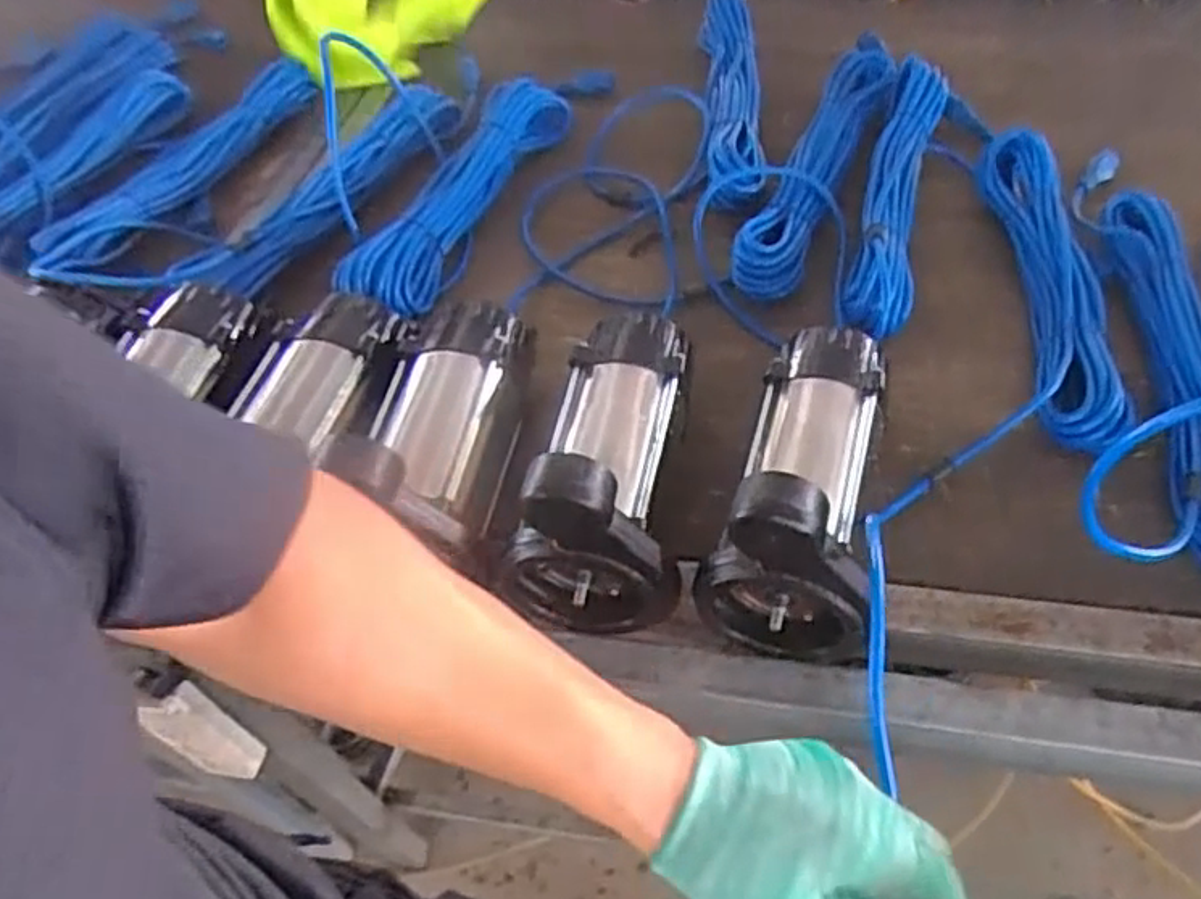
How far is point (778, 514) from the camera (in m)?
0.588
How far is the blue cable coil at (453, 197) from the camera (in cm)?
89.8
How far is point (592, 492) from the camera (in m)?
0.613
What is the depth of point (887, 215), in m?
0.826
